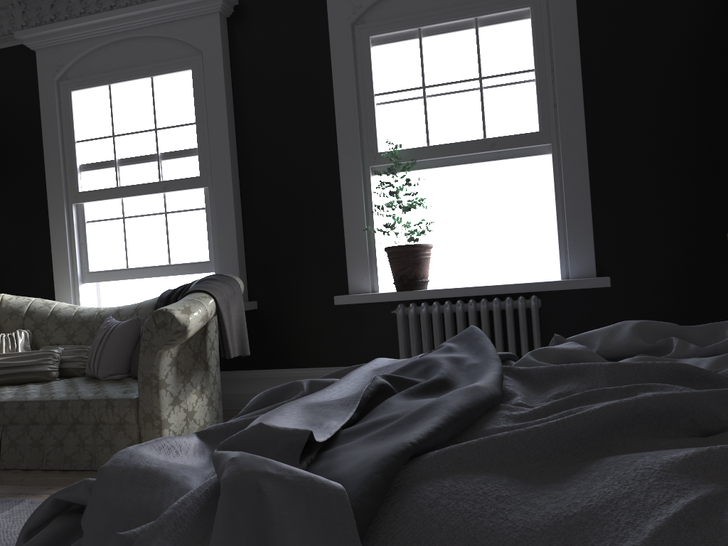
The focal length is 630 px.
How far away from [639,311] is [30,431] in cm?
418

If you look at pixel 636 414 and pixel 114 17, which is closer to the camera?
pixel 636 414

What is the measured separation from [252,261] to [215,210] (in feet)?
1.71

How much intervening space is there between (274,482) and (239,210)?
4.64m

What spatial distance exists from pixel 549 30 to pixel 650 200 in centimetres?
143

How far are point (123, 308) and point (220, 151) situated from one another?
1.51m

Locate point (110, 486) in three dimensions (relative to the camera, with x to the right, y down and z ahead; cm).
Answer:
(-41, 33, 102)

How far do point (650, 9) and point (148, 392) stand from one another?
4251 millimetres

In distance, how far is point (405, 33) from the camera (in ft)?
15.9

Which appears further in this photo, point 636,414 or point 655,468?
point 636,414

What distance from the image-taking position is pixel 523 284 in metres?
4.46

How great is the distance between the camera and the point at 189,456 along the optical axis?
4.22 ft

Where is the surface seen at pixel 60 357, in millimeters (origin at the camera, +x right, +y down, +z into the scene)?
(-2267, 536, 4714)

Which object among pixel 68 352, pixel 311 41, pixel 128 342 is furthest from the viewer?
pixel 311 41

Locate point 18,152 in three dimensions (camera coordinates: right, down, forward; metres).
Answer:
(-3.25, -1.25, 5.94)

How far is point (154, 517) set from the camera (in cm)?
97

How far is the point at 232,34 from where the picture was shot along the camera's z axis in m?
5.32

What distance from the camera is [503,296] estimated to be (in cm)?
479

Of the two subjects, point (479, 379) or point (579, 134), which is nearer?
point (479, 379)

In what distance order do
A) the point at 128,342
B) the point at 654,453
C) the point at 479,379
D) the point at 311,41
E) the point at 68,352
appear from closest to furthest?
1. the point at 654,453
2. the point at 479,379
3. the point at 128,342
4. the point at 68,352
5. the point at 311,41

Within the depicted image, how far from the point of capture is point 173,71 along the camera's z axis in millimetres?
5363

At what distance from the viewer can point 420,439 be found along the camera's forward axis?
1.08 m

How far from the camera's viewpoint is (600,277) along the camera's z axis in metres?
4.33
